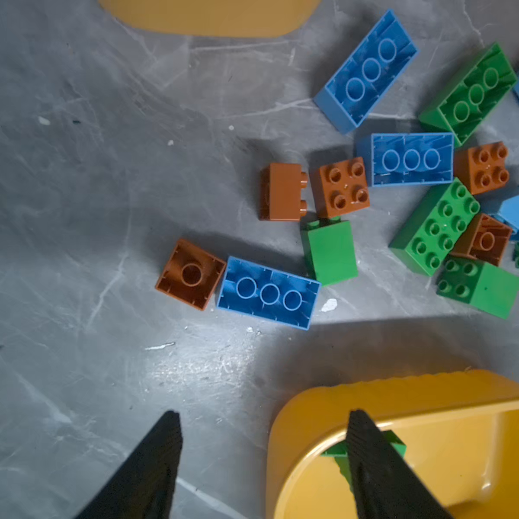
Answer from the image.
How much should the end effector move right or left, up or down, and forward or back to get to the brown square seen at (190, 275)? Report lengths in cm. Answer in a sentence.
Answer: Measured from the fingertips in the gripper frame, the brown square seen at (190, 275) lies 4.6 centimeters to the left, 0.1 centimeters up and 9.5 centimeters forward.
